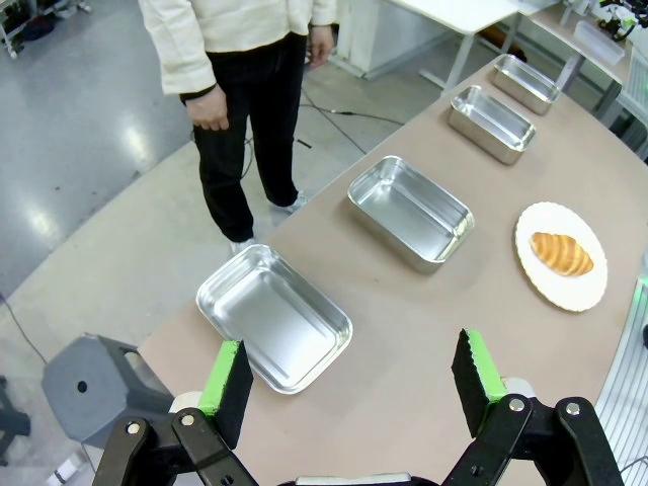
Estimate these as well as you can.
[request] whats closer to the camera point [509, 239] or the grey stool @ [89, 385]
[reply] Pretty sure it's point [509, 239].
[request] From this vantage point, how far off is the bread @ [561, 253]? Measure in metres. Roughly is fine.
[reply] 0.54 metres.
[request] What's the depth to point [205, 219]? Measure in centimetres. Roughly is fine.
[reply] About 163 centimetres.
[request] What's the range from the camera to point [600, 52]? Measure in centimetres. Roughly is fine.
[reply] Roughly 114 centimetres from the viewpoint.
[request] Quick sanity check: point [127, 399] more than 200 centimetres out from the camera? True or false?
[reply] False.
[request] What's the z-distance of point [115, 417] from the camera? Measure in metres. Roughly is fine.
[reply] Roughly 0.78 metres from the viewpoint.
